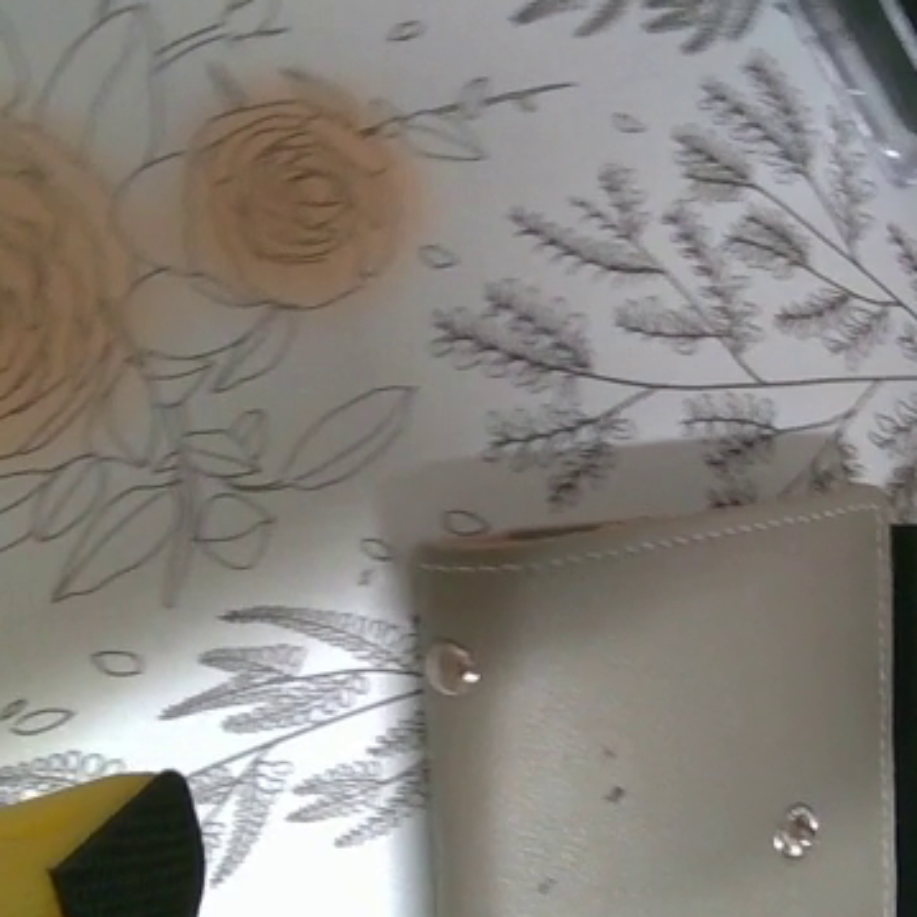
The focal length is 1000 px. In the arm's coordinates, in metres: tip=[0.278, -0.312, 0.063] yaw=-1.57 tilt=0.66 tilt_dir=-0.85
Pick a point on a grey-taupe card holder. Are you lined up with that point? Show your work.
Grey-taupe card holder: pixel (660, 693)
Spot straight below the gripper: (384, 694)
Offset right in the picture ≈ 0.036 m
Offset up in the picture ≈ -0.002 m
Picture right, in the arm's axes = (cos(yaw), sin(yaw)) = (cos(-1.57), sin(-1.57)) = (0.001, -1.000)
Picture up, in the arm's axes = (-sin(yaw), cos(yaw)) = (1.000, 0.001)
Move = offset right × picture right + offset up × picture up = 0.036 × (0.001, -1.000) + (-0.002) × (1.000, 0.001) = (-0.002, -0.036) m
New position = tip + move = (0.278, -0.312) + (-0.002, -0.036) = (0.276, -0.348) m
Length of the move = √((-0.002)² + (-0.036)²) = 0.036 m
Lined up (within 0.02 m)? 0.036 ≥ 0.02, so no
